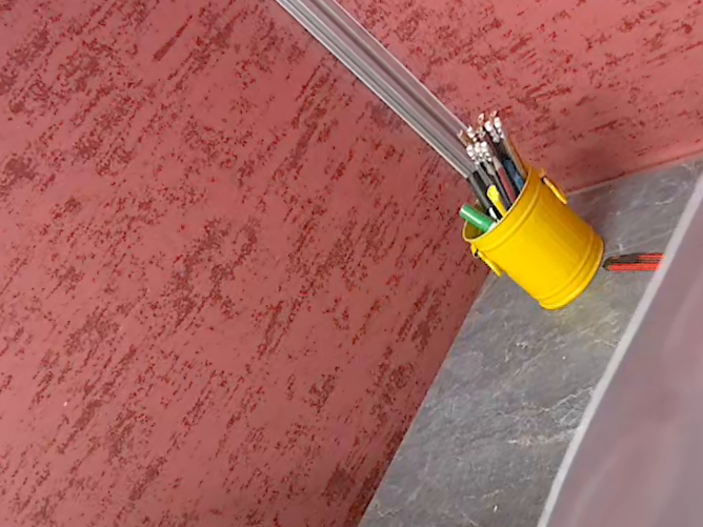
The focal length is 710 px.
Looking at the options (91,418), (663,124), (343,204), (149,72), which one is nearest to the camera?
(663,124)

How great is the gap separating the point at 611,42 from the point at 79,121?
1.739 feet

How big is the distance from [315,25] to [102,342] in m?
0.40

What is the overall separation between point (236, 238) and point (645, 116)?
458 mm

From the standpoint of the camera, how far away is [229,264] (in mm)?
821

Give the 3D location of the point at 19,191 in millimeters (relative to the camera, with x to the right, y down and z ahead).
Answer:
(-308, -59, 759)

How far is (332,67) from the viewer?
891mm

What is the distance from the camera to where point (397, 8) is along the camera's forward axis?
0.81 m

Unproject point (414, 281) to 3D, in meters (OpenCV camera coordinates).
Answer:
(0.086, 0.023, 0.901)

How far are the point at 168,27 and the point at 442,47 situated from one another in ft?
0.96

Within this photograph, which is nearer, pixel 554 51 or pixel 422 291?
pixel 554 51

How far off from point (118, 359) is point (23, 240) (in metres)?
0.14

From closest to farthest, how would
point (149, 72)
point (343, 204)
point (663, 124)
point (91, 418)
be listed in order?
point (663, 124)
point (91, 418)
point (149, 72)
point (343, 204)

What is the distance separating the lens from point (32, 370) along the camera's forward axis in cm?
74.3

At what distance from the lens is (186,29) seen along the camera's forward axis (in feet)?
2.73

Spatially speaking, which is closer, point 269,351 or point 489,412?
point 489,412

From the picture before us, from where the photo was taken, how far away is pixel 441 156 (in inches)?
36.59

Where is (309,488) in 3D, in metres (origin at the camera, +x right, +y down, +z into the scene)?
(-0.042, 0.245, 0.824)

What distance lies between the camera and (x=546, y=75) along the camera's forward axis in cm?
74.7

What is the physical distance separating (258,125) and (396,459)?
39.0cm

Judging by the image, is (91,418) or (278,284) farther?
(278,284)

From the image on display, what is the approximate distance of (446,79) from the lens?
0.86 metres

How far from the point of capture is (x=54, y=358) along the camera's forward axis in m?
0.75
